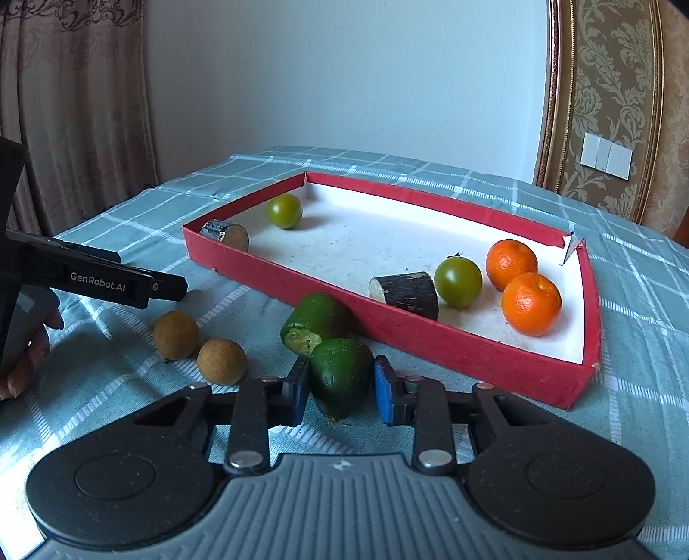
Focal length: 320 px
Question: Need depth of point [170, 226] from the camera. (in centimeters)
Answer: 34.4 cm

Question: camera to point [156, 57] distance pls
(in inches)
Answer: 30.2 in

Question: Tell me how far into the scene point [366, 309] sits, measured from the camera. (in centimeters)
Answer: 17.7 cm

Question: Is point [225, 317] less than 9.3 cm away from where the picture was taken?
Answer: No

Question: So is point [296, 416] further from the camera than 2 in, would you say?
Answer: Yes

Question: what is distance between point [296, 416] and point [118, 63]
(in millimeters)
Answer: 1236 mm

